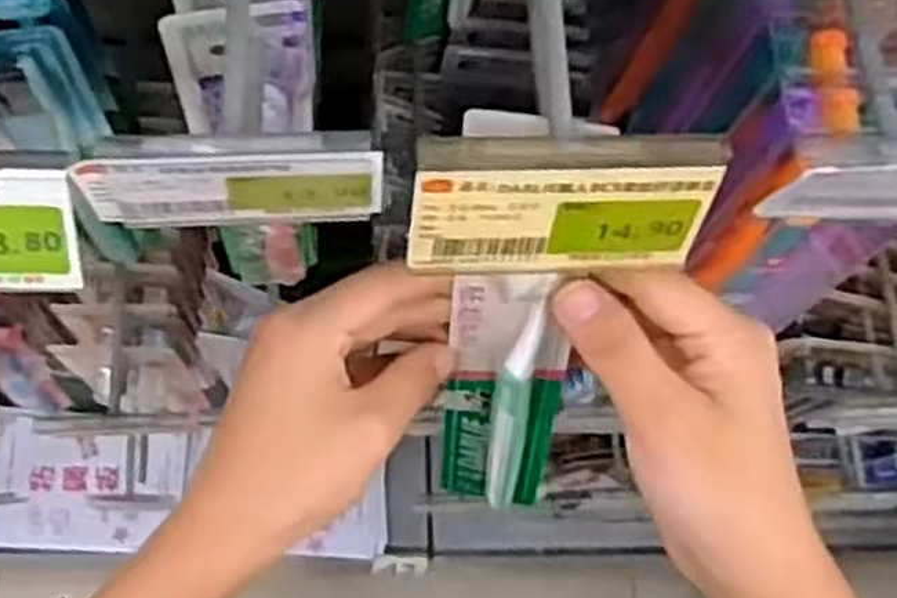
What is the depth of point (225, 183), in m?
0.283
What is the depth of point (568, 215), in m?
0.283
